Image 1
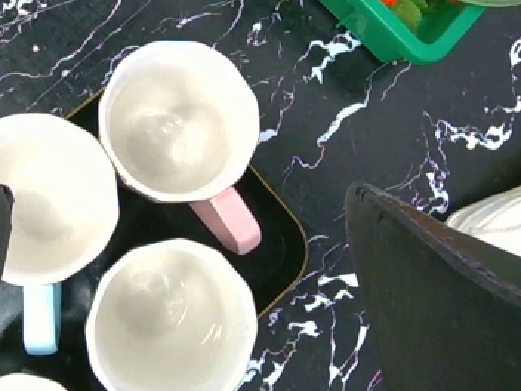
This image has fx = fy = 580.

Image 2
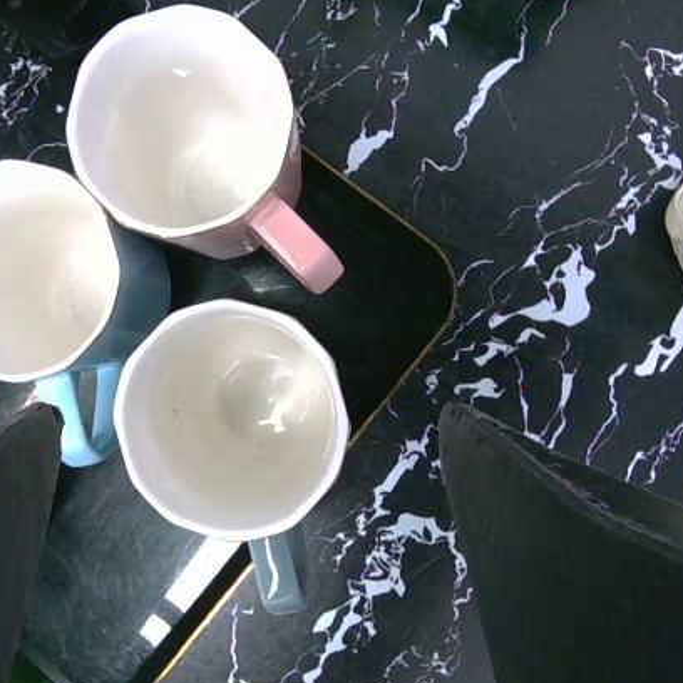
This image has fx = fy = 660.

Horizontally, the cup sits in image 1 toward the left.
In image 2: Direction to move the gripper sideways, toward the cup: left.
